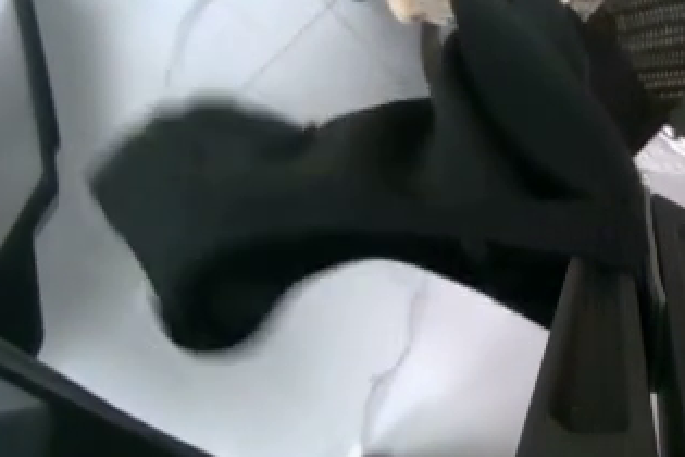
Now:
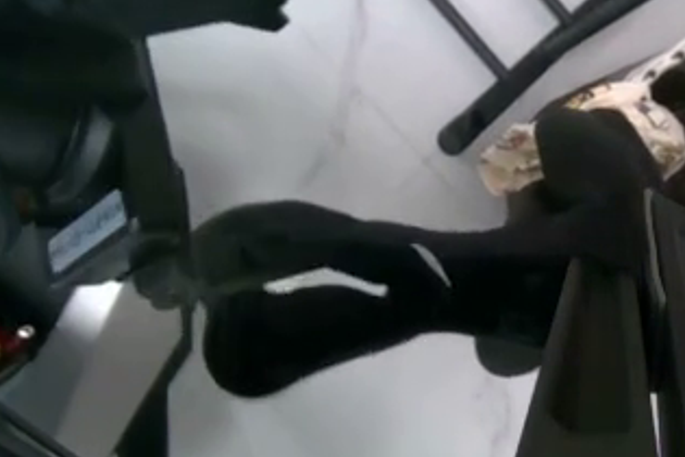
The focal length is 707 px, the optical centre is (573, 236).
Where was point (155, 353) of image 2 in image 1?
[11, 192]
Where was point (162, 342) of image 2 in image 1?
[17, 180]
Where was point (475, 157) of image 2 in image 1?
out of view
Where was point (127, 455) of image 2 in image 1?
out of view
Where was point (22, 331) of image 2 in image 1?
out of view
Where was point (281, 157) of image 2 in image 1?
out of view
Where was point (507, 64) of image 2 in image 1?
out of view
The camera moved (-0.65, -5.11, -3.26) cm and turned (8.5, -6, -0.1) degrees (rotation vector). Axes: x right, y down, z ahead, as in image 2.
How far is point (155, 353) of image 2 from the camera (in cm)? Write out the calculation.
Match in image 1: (11, 192)
Lens distortion: too large to triangulate
Estimated depth ≈ 58.0 cm
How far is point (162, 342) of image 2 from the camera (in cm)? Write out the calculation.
Match in image 1: (17, 180)
Lens distortion: too large to triangulate
Estimated depth ≈ 58.4 cm
